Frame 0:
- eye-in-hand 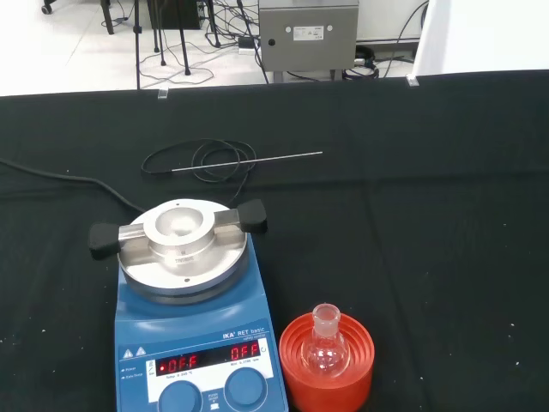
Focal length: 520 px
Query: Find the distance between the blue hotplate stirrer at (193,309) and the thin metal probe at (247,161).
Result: 354 mm.
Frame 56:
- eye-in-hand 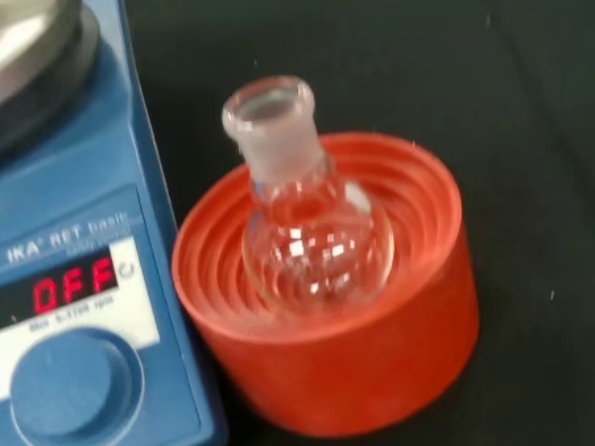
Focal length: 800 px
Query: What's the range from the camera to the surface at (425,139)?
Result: 344 mm.
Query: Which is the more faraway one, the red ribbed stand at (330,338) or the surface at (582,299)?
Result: The surface at (582,299).
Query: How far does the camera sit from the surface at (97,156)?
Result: 290 mm.
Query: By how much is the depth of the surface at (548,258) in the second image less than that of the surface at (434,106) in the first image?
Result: 692 mm.
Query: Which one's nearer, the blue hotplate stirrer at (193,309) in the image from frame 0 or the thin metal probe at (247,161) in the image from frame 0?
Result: The blue hotplate stirrer.
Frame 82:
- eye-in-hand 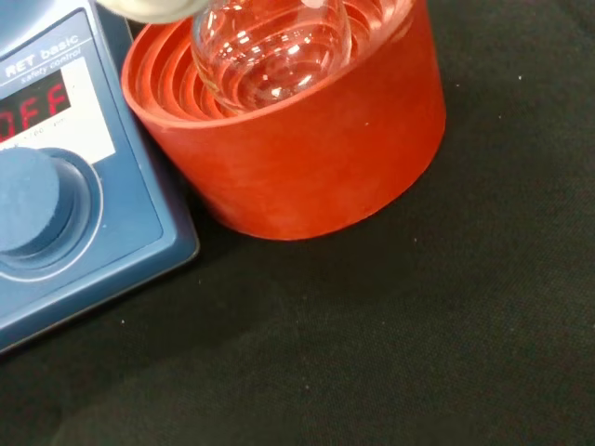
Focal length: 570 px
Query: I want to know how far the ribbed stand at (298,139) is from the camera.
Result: 147 mm.
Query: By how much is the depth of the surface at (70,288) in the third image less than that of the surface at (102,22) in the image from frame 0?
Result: 3066 mm.
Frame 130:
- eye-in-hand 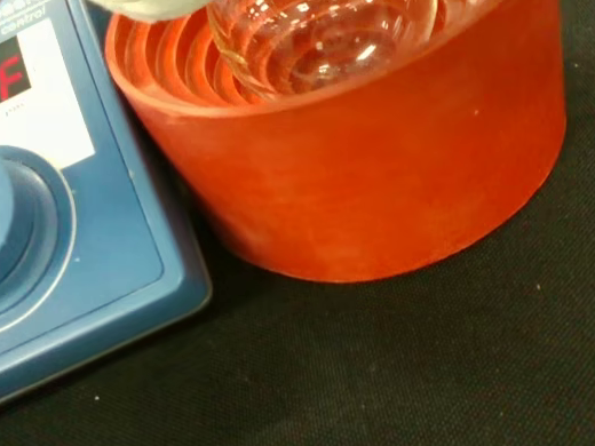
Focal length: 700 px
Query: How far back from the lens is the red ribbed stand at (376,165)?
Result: 125 mm.
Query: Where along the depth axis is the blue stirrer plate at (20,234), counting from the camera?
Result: 129 mm.
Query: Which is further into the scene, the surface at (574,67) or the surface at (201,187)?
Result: The surface at (574,67).
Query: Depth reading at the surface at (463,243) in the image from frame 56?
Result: 244 mm.
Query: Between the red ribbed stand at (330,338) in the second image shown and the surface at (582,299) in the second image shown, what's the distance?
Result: 97 mm.
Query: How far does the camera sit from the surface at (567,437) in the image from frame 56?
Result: 234 mm.
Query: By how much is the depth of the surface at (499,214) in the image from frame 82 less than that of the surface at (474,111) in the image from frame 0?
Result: 801 mm.
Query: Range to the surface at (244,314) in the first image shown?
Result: 543 mm.
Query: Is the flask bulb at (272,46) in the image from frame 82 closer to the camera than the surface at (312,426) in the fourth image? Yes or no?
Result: No.
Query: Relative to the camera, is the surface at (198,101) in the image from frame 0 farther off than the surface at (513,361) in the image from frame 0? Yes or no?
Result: Yes.
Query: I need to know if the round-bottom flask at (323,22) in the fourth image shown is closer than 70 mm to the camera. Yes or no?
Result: No.
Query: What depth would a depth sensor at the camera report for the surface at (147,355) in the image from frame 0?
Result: 518 mm.
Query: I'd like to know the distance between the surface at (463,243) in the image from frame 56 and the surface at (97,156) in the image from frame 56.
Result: 133 mm.
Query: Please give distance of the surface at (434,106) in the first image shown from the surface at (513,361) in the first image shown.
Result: 542 mm.
